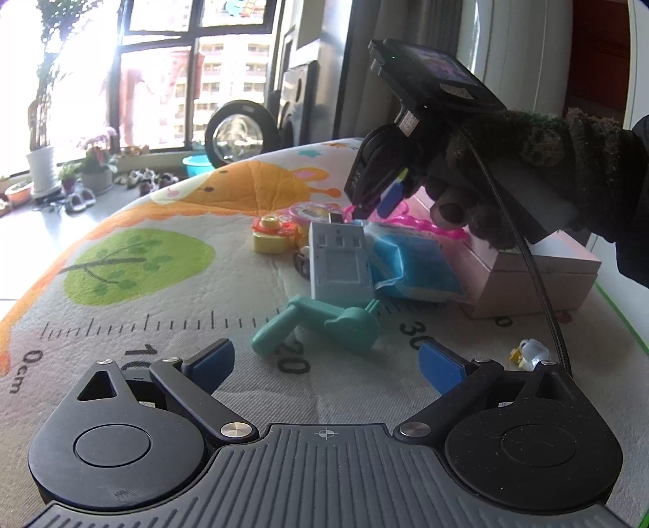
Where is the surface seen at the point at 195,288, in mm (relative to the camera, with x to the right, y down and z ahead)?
(-107, 17, 235)

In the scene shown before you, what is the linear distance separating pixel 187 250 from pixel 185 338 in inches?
4.83

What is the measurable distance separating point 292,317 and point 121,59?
272.5cm

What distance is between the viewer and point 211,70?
1.960 m

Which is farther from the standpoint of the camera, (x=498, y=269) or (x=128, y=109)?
(x=128, y=109)

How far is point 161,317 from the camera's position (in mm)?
199

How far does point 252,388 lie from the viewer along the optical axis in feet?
0.540

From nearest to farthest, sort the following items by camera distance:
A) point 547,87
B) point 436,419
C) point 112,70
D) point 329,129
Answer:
point 436,419 → point 547,87 → point 329,129 → point 112,70

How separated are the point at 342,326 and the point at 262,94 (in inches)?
100.87

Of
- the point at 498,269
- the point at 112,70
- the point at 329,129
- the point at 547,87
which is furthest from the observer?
the point at 112,70

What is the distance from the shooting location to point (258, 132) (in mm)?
1573

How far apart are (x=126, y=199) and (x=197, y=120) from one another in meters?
0.956

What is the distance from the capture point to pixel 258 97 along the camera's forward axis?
2.216m

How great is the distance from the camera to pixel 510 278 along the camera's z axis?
0.760 feet

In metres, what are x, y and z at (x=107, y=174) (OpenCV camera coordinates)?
(-1.560, -0.668, 1.694)

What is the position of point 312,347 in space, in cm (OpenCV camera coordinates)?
(-0.9, 5.4, 20.1)

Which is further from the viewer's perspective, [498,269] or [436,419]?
[498,269]

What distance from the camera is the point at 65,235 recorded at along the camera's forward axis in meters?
1.231

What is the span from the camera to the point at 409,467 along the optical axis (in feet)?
0.161

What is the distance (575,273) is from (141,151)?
2687 mm

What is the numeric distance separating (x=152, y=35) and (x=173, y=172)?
1.186 metres

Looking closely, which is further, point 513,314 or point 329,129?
point 329,129

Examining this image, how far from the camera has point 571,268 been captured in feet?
0.775
